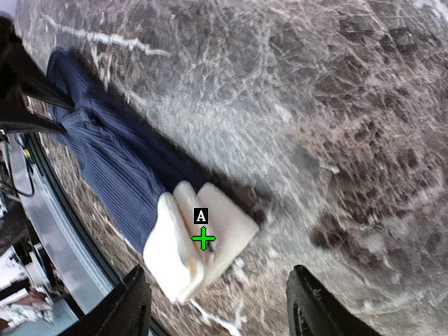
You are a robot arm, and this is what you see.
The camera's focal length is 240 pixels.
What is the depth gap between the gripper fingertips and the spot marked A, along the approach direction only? 21 millimeters
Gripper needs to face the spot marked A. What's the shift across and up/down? left: 7 millimeters / up: 12 millimeters
